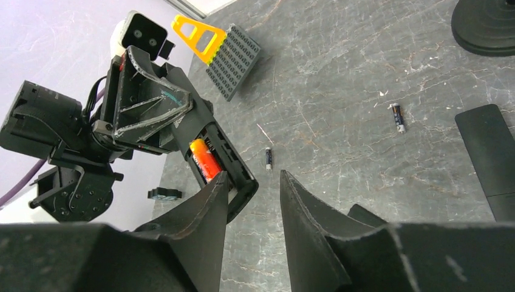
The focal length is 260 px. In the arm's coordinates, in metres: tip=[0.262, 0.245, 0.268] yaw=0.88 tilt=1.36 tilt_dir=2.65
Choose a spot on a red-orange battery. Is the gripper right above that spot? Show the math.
Red-orange battery: at (204, 159)
Spot straight below the gripper: (256, 177)
Error right in the picture ~ -0.035 m
Error up in the picture ~ 0.016 m
Picture right, in the arm's axes = (cos(yaw), sin(yaw)) = (cos(0.88), sin(0.88)) = (0.637, 0.771)
Picture up, in the arm's axes = (-sin(yaw), cos(yaw)) = (-0.771, 0.637)
Move = error right * picture right + error up * picture up = -0.035 * (0.637, 0.771) + 0.016 * (-0.771, 0.637) = (-0.035, -0.017) m
Goal = tip + move = (0.262, 0.245) + (-0.035, -0.017) = (0.227, 0.228) m
Length of the move = sqrt((-0.035)**2 + (-0.017)**2) = 0.039 m
Lined up (within 0.02 m)? 0.039 >= 0.02, so no
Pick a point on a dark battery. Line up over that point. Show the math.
Dark battery: at (396, 107)
Spot straight below the gripper: (256, 177)
Error right in the picture ~ 0.033 m
Error up in the picture ~ 0.141 m
Picture right, in the arm's axes = (cos(yaw), sin(yaw)) = (cos(0.88), sin(0.88)) = (0.637, 0.771)
Picture up, in the arm's axes = (-sin(yaw), cos(yaw)) = (-0.771, 0.637)
Move = error right * picture right + error up * picture up = 0.033 * (0.637, 0.771) + 0.141 * (-0.771, 0.637) = (-0.088, 0.115) m
Goal = tip + move = (0.262, 0.245) + (-0.088, 0.115) = (0.174, 0.360) m
Length of the move = sqrt((-0.088)**2 + 0.115**2) = 0.145 m
Lined up already (within 0.02 m)? 0.145 >= 0.02, so no
